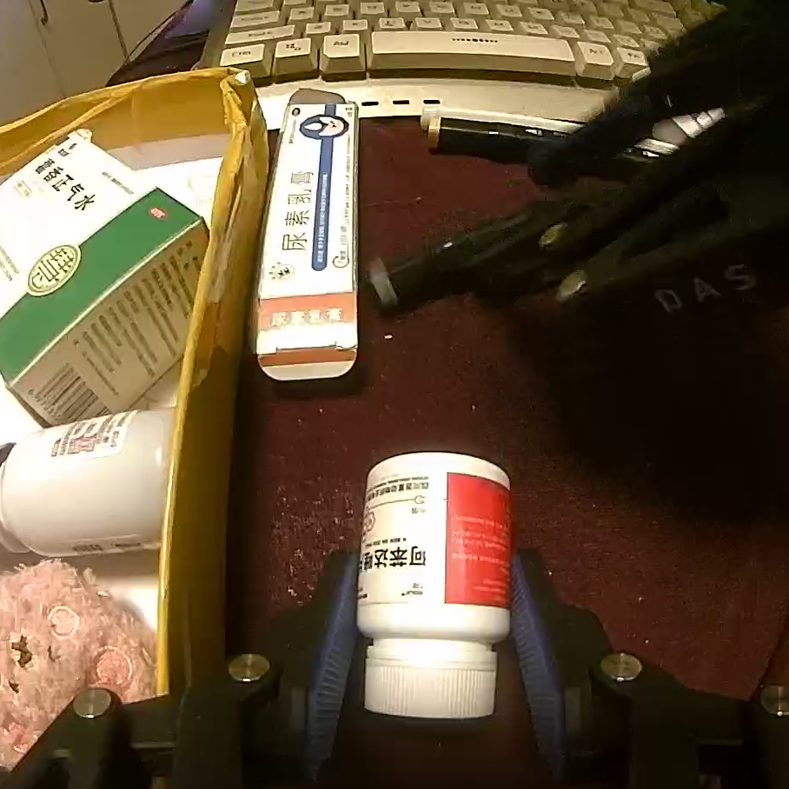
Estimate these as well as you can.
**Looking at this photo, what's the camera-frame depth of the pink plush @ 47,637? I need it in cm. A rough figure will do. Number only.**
9

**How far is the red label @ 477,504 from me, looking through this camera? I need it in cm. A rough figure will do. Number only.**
11

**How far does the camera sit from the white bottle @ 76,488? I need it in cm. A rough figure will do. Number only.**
10

